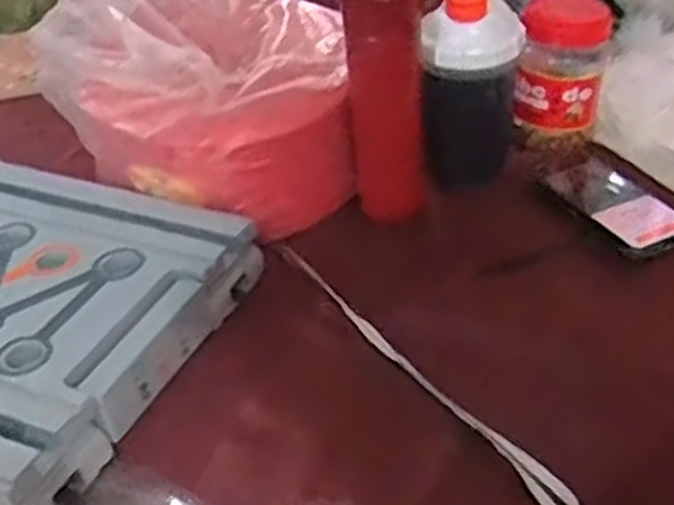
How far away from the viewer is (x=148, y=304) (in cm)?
67.4

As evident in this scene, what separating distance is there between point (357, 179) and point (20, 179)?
323 mm

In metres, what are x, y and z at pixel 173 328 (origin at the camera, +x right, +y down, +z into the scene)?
(-0.124, 0.058, 0.670)

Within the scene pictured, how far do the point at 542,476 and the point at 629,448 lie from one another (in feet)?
0.64

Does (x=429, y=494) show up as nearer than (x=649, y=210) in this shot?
Yes

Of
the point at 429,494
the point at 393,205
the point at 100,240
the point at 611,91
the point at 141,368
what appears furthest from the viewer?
the point at 611,91

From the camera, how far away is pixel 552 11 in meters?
0.85

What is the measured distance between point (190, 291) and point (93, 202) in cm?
16.8

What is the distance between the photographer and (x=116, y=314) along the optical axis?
2.182ft

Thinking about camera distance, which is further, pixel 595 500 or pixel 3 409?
pixel 595 500

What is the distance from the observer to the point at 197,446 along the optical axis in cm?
64.4

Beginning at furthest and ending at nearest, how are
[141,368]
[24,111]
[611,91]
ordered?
[24,111]
[611,91]
[141,368]

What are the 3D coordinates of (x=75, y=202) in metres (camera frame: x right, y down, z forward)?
(-0.234, -0.045, 0.803)

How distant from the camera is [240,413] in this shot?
0.66 m

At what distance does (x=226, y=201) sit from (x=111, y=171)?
0.12m

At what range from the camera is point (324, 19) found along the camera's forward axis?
35.45 inches

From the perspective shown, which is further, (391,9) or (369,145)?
(369,145)

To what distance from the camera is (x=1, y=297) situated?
694mm

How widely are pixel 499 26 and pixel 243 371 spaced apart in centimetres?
38.0

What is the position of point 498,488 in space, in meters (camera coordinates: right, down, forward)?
(0.108, 0.159, 0.574)

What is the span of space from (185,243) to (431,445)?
27.1 centimetres

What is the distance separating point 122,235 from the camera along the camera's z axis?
2.449 ft

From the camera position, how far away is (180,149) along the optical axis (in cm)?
75.9
